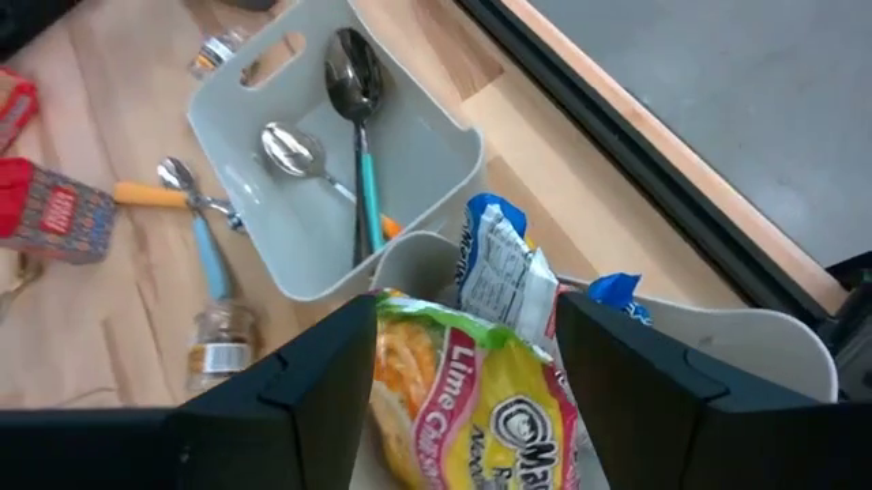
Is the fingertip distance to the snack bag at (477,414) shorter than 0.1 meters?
Yes
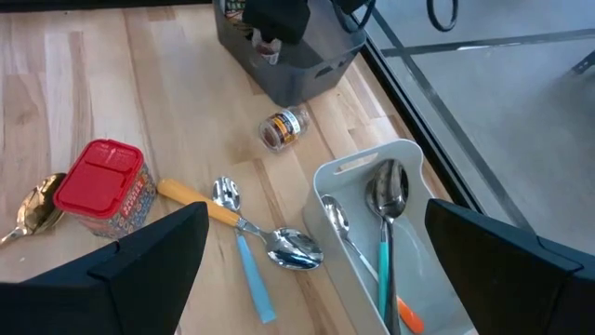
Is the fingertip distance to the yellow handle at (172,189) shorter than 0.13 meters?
No
